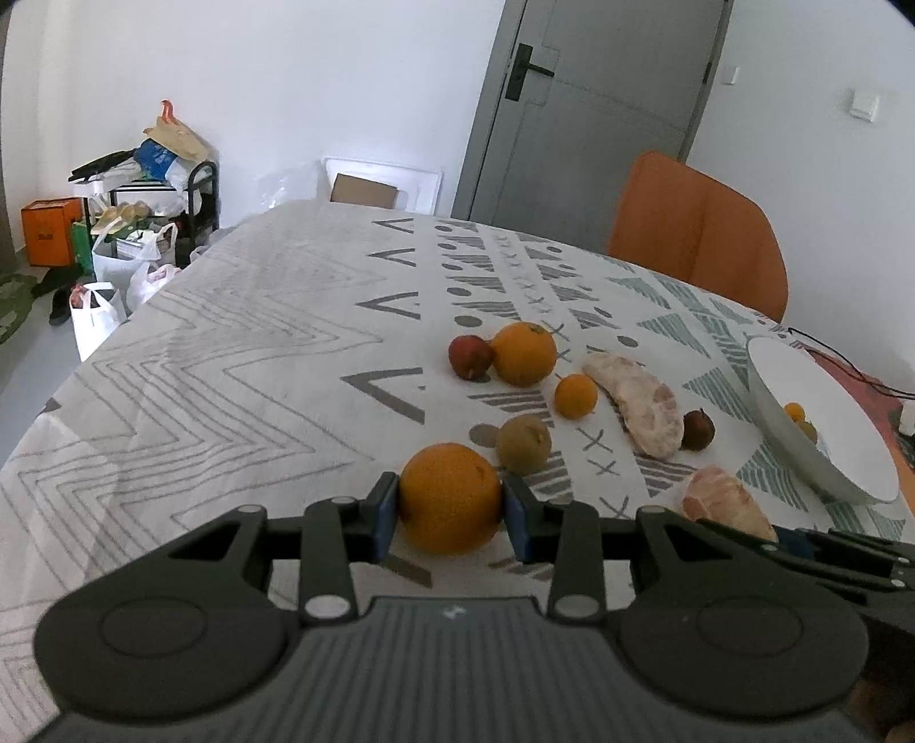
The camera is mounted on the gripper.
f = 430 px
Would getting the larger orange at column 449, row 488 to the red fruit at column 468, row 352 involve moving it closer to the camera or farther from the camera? farther
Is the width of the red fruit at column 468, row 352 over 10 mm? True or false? True.
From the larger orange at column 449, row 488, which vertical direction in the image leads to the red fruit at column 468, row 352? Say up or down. up
